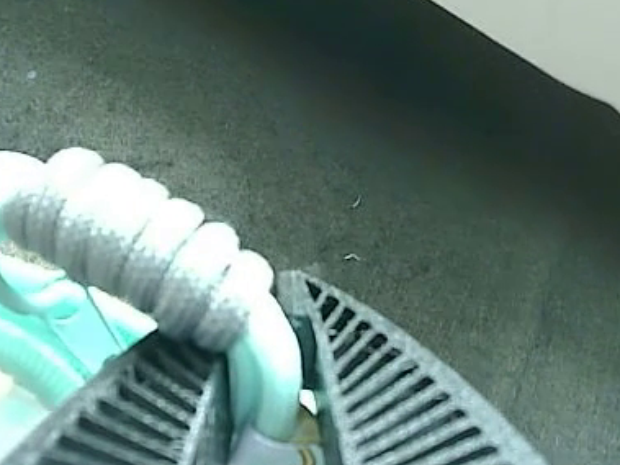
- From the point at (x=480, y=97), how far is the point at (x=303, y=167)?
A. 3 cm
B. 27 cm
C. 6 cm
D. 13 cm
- D. 13 cm
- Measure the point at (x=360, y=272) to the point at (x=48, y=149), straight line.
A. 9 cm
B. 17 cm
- B. 17 cm
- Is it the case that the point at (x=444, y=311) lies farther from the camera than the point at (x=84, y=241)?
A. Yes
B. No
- A. Yes
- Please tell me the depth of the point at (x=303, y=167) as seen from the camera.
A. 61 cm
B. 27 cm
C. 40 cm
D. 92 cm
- C. 40 cm
